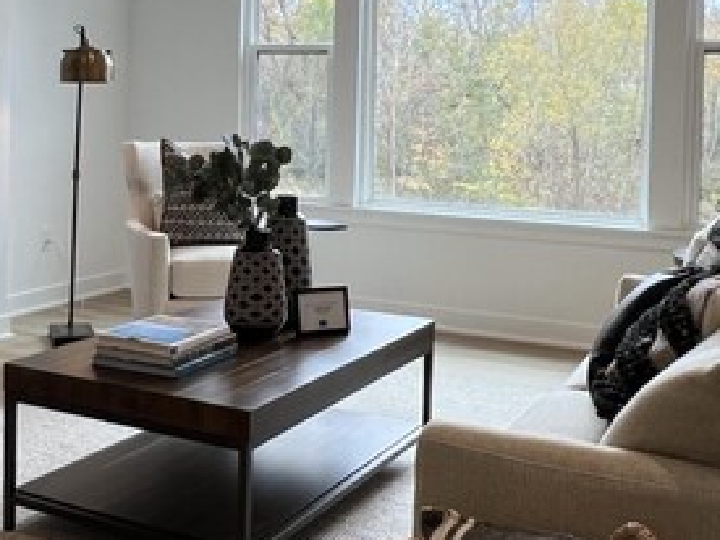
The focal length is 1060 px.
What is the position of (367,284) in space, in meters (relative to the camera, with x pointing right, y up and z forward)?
(0.03, -0.07, 5.68)

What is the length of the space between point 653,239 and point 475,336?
3.18 ft

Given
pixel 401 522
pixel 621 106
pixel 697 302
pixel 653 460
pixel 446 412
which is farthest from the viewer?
pixel 621 106

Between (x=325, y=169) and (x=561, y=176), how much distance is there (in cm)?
125

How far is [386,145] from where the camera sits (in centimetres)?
566

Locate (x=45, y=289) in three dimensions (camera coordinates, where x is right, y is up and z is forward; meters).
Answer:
(-1.67, -0.11, 5.54)

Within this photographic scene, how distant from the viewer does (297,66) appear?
576 cm

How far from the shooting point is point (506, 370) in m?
4.75

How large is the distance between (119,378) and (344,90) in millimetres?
3205

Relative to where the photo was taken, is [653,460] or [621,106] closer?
[653,460]

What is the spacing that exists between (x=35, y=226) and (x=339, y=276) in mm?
1629

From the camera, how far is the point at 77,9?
555cm

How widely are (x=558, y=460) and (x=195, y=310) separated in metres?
1.95

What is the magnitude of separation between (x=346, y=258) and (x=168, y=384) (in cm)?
306

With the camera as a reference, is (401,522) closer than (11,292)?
Yes

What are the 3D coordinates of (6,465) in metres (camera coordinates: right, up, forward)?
(-0.94, -0.51, 2.80)

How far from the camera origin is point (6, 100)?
4.62 meters

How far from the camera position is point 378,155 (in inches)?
224

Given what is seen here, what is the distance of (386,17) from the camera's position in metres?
5.56

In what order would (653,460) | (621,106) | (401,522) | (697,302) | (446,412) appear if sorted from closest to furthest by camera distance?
(653,460)
(697,302)
(401,522)
(446,412)
(621,106)

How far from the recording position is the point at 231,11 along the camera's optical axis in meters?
5.78

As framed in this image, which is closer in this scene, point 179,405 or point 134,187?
point 179,405

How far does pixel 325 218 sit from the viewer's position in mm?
5724
